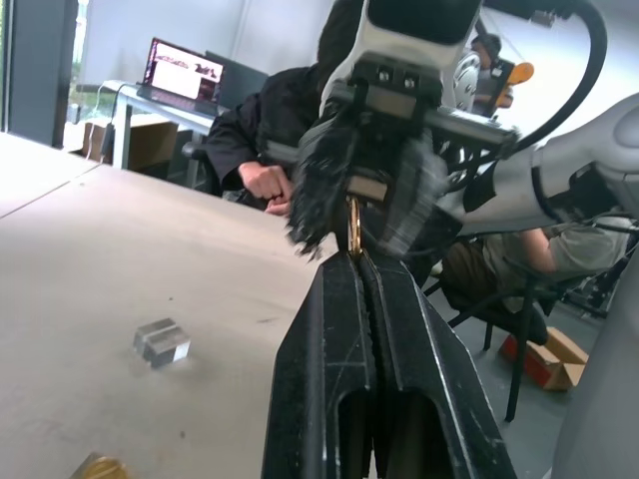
[request] What's the camera depth reading for the point at (345,276)? Use mm. Leave out the unit.
[reply] 76
[request] How far does the point at (162,246) sit from the point at (273,121)? Use mm. Leave out the unit.
[reply] 586
[request] quick q: the point at (162,246) under 1000 millimetres from the cam? Write 1 for yes and 0 for no.
[reply] 1
[request] Okay, the point at (191,399) versus the point at (136,279): which one's closer to the camera?
[reply] point at (191,399)
[request] Give the depth of the point at (273,121) relative to the camera. Use mm. Leave out the unit.
[reply] 939
[request] Where along the depth axis is the point at (303,190), counting from the camera? Use mm. Leave out the unit.
[reply] 130
[request] What is the distance between the camera and the point at (414,150)? Use mm. Leave out the unit.
[reply] 144
